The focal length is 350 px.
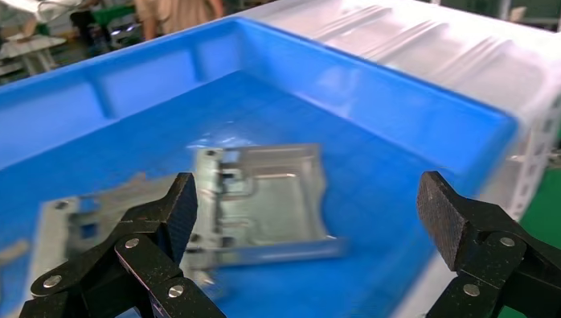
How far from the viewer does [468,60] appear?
0.483 m

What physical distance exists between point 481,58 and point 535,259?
0.465 metres

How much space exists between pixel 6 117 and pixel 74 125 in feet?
0.197

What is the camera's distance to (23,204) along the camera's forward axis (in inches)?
12.14

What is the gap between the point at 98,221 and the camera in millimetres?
279

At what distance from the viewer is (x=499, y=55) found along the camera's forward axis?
47.9 centimetres

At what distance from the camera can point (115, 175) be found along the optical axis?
337 millimetres

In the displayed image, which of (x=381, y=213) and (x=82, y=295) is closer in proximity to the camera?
(x=82, y=295)

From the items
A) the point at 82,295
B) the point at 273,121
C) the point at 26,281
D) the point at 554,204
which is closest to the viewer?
the point at 82,295

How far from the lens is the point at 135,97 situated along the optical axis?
0.414m

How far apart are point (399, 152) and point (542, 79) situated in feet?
0.748

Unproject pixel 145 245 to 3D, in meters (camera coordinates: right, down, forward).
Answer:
(-0.040, 0.026, 0.104)

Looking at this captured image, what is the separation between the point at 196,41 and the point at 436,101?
0.972 ft

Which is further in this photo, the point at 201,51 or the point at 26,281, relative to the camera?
the point at 201,51

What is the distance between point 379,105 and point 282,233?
174 mm

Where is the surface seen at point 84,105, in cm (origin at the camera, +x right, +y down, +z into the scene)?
(-21.3, -5.9, 38.0)

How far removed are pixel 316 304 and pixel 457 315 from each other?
6.58 inches

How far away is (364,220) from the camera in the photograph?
0.939 ft

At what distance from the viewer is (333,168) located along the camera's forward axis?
0.336 meters

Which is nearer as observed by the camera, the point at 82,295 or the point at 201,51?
the point at 82,295

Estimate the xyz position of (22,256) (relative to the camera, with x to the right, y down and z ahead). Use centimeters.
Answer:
(-19.6, 7.4, 26.3)

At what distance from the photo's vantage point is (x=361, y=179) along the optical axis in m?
0.323

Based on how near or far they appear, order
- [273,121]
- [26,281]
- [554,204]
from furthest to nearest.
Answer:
[554,204], [273,121], [26,281]
